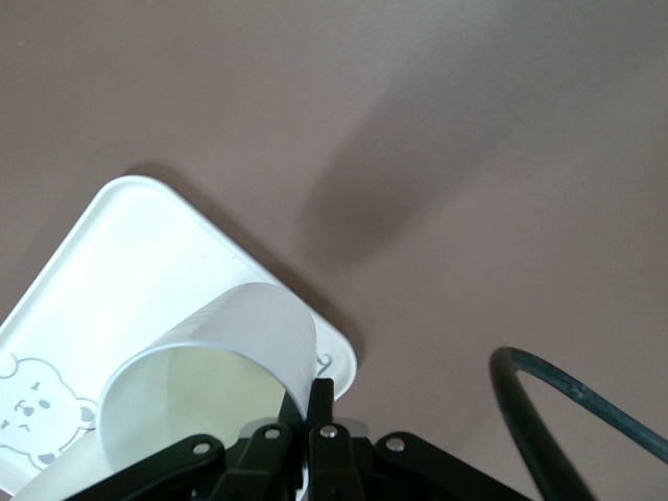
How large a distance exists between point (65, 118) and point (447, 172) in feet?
0.830

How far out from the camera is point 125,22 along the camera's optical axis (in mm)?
245

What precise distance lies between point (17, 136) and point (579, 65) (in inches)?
14.30

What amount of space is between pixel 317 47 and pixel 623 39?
0.182 metres

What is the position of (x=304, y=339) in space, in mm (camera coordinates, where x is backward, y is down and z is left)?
(-173, 37, 14)

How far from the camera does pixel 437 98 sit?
25.1 cm

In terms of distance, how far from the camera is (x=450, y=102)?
9.89 inches

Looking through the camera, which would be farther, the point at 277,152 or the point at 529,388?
the point at 529,388

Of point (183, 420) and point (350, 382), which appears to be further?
point (350, 382)

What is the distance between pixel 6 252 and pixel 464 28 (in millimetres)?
348

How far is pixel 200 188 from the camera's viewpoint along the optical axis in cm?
27.3

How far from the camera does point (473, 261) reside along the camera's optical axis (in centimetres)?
28.1

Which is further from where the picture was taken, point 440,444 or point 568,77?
point 440,444

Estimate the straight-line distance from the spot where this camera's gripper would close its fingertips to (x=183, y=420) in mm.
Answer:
54

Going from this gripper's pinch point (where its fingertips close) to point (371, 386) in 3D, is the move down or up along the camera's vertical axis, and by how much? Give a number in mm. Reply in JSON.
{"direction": "down", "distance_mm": 45}

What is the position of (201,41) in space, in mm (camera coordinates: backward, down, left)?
(-246, -130, 82)

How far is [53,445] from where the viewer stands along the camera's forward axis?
0.341 meters

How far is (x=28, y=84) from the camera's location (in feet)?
0.843

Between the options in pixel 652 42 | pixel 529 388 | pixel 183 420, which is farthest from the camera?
pixel 529 388

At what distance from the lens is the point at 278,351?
0.139m

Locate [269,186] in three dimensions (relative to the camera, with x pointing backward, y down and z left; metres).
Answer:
(-0.271, -0.044, 0.044)

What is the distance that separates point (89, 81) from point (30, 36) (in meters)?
0.041

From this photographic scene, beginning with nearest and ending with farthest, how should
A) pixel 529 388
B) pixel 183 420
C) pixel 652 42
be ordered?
pixel 183 420, pixel 652 42, pixel 529 388

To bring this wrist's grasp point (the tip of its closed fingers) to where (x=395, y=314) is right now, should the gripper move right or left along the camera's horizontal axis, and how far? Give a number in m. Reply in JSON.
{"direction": "right", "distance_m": 0.054}

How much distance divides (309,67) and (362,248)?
122 mm

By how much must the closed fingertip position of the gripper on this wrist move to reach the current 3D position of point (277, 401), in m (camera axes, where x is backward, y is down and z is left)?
(-0.031, 0.012, 0.018)

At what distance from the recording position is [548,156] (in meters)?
0.258
